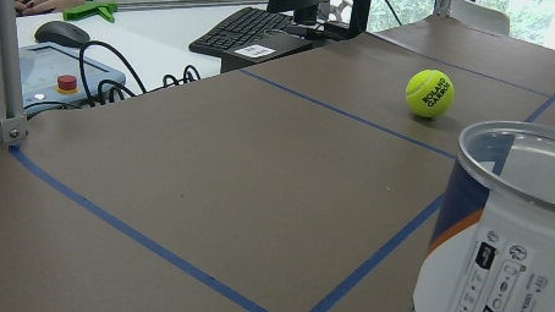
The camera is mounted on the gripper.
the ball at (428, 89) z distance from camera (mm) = 794
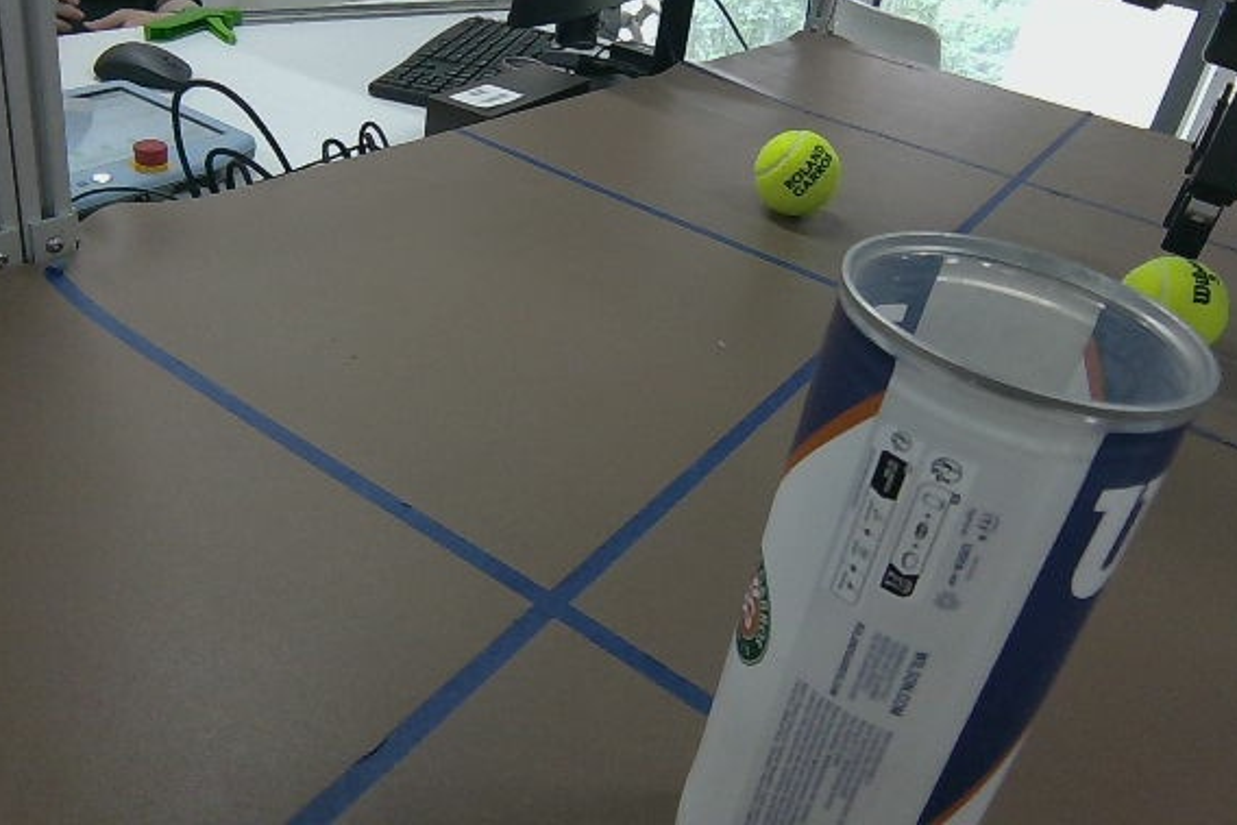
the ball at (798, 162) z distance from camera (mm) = 794
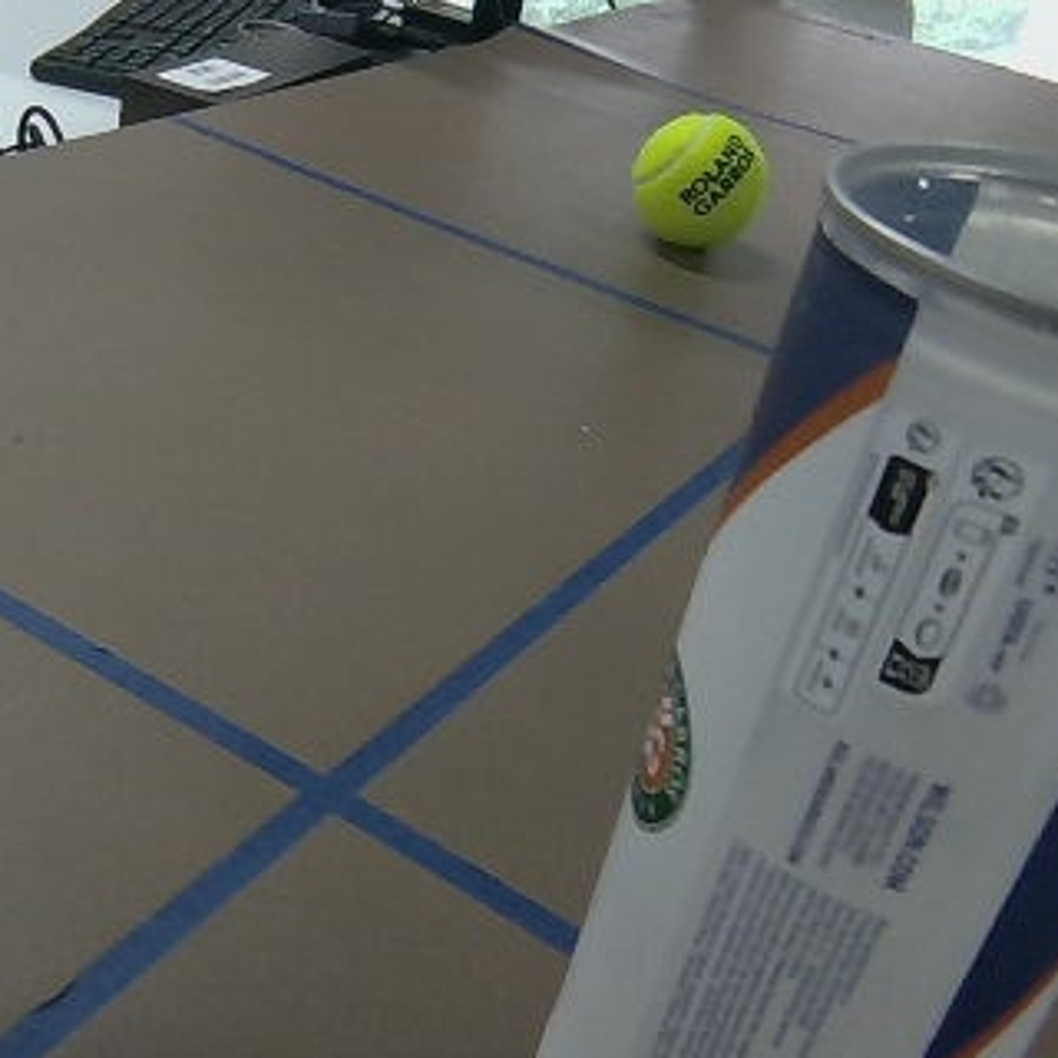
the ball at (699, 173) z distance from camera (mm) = 774
